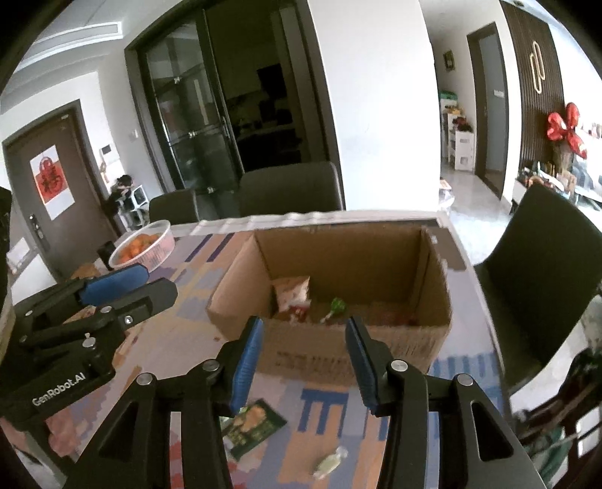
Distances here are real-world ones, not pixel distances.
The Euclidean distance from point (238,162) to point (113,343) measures 5 ft.
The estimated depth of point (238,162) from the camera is 5 ft.
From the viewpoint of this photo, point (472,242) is 5 ft away.
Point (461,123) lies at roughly 8 ft from the camera.
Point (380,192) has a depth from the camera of 4 ft.
